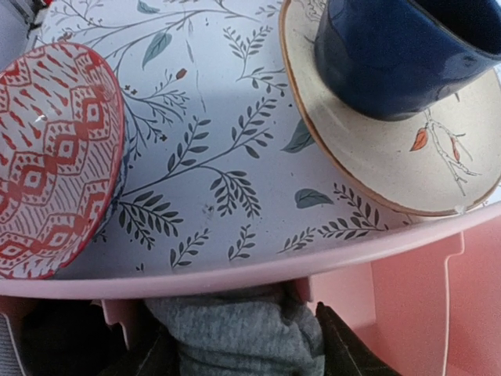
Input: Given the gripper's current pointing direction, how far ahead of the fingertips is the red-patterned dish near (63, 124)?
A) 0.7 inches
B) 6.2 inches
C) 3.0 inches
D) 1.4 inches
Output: C) 3.0 inches
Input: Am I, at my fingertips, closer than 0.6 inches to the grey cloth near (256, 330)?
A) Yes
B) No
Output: B) No
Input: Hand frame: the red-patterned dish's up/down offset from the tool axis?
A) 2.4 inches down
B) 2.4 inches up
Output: B) 2.4 inches up
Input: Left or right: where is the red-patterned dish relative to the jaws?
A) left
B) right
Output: A) left
